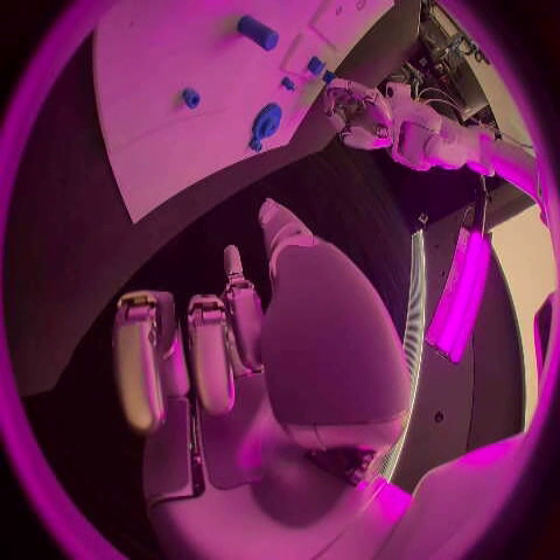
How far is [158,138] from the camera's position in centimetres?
11.1

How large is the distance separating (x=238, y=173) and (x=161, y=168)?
0.203 meters

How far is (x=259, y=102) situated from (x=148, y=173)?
0.175 metres

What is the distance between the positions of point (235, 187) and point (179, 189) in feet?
0.581

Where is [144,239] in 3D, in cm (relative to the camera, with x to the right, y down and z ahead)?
(-22.9, -5.3, 21.2)

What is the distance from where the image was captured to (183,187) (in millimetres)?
210

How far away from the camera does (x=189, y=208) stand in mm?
271

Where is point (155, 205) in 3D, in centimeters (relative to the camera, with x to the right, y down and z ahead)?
(-17.9, -8.6, 18.4)

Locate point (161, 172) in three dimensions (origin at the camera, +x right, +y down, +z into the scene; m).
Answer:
(-0.145, -0.107, 0.149)

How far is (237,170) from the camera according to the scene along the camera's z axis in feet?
1.018

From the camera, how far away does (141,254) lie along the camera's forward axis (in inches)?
9.17

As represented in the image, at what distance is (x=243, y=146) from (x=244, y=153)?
0.022 m

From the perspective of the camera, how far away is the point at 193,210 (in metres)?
0.288

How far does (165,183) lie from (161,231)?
102 millimetres

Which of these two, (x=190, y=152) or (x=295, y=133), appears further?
(x=295, y=133)

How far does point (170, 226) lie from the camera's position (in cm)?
26.0

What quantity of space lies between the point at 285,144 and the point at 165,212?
0.329m

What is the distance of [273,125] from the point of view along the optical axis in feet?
0.761

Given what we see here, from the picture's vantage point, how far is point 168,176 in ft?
0.545
